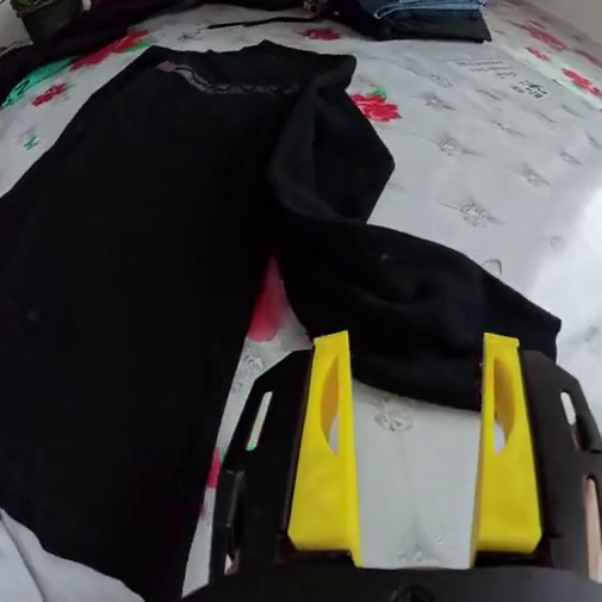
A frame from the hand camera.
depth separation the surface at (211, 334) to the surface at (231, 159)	9 cm
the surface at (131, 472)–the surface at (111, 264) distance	17 cm
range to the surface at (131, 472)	20 cm
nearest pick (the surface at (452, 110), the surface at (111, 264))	the surface at (111, 264)
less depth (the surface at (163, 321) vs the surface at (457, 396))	the surface at (457, 396)
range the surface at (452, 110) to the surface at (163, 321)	47 cm
